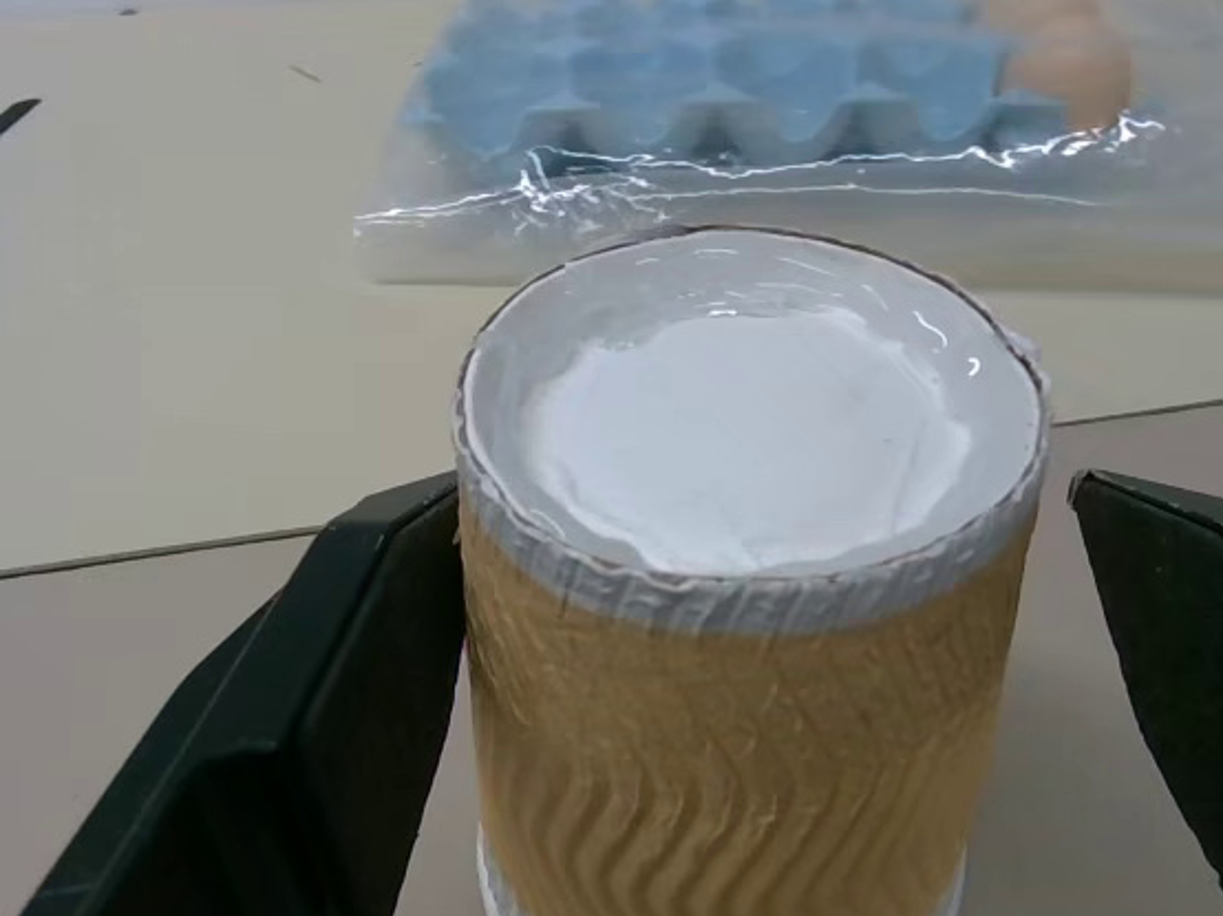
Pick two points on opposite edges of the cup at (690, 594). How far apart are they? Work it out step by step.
Actual size: about 4.8 cm
Opposite edges: (466, 583), (1013, 610)
Size in the image = sqrt((1013 - 466)^2 + (610 - 583)^2) = 548 px
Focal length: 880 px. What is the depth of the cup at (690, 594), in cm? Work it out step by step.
Distance from the camera = focal length * actual size / size in the image = 880 * 4.8 / 548 = 7.7 cm
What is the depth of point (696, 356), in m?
0.09
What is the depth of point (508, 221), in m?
0.24
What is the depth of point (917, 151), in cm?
25.1
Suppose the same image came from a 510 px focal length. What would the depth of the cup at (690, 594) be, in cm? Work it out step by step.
Distance from the camera = focal length * actual size / size in the image = 510 * 4.8 / 548 = 4.5 cm
